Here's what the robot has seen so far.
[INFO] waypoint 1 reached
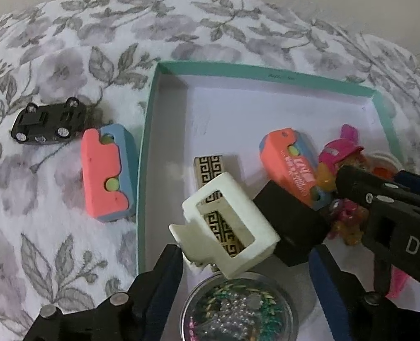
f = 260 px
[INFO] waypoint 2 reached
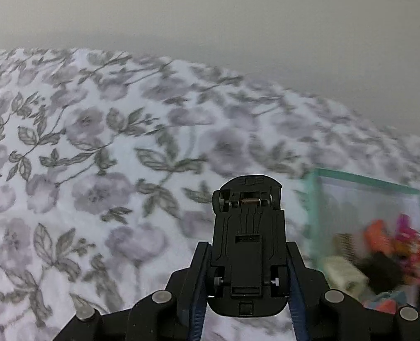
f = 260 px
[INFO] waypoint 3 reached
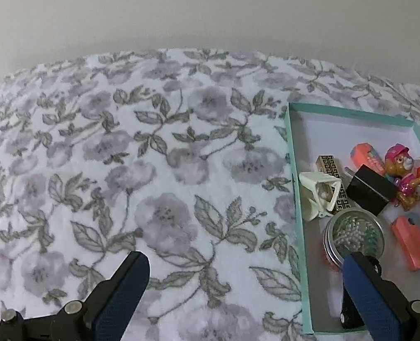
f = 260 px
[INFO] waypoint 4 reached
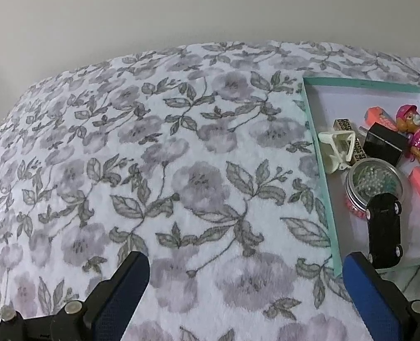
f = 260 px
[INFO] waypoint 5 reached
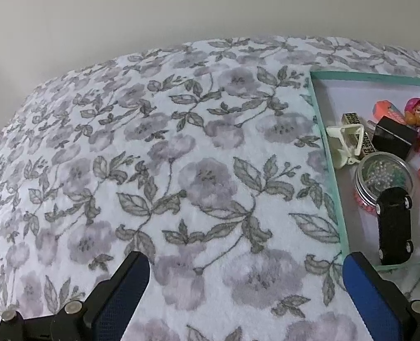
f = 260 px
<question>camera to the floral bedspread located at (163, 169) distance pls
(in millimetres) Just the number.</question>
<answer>326</answer>
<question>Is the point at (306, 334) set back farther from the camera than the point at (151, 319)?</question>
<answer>no</answer>
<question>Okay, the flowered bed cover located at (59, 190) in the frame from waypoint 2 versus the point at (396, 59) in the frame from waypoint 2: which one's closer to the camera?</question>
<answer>flowered bed cover located at (59, 190) in the frame from waypoint 2</answer>
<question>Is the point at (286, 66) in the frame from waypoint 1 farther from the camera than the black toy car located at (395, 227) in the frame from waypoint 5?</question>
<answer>yes</answer>
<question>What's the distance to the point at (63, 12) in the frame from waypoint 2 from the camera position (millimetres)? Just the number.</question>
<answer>388</answer>
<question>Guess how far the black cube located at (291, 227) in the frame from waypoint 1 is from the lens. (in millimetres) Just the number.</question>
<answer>142</answer>
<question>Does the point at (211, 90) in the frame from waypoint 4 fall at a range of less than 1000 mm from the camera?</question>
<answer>yes</answer>
